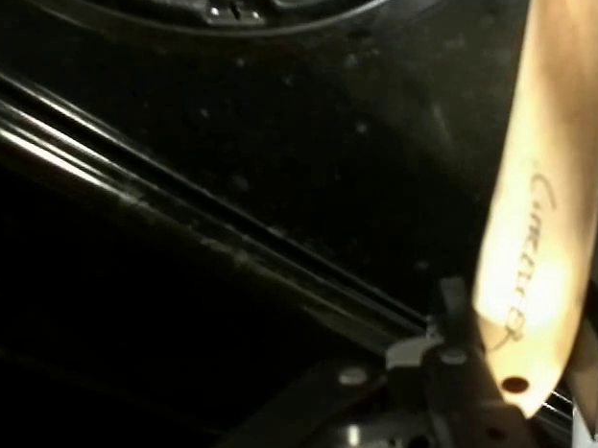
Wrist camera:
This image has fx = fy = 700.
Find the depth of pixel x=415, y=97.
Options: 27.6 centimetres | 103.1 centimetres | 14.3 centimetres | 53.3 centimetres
27.6 centimetres
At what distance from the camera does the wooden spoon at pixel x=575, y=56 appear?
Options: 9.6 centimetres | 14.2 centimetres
14.2 centimetres
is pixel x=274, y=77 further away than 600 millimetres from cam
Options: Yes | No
No
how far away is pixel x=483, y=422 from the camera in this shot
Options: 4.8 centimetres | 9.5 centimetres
9.5 centimetres
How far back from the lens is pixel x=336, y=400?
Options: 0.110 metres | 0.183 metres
0.110 metres
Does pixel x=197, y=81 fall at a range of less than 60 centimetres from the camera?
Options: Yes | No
Yes
